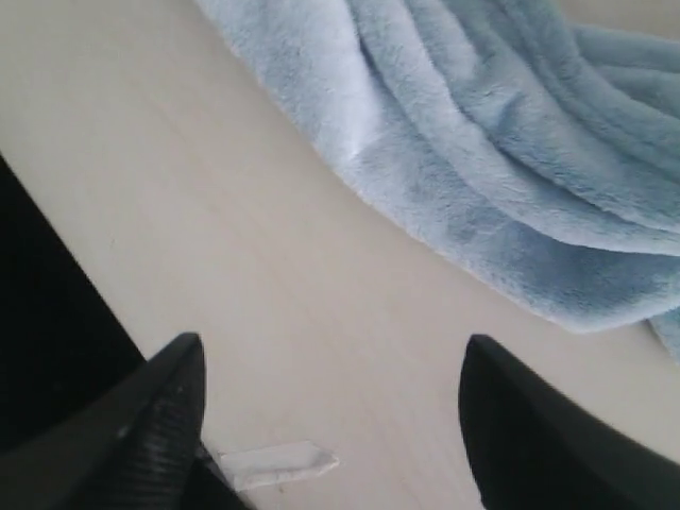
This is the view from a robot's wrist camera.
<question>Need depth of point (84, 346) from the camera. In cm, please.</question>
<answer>28.7 centimeters</answer>
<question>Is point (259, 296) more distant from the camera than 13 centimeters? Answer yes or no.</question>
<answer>Yes</answer>
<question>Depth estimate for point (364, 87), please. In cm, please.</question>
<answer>26.6 centimeters</answer>
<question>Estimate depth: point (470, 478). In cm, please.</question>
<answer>28.2 centimeters</answer>
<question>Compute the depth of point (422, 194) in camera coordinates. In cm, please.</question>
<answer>26.7 centimeters</answer>
